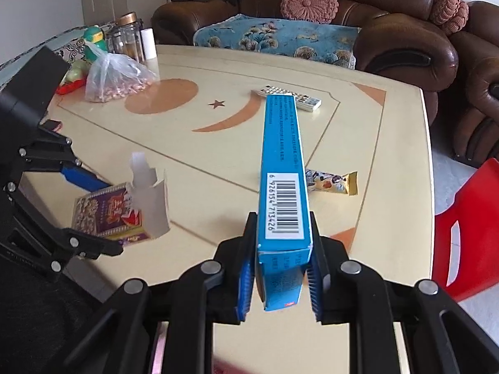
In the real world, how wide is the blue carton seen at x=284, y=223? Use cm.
1.7
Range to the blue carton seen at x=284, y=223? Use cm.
8.4
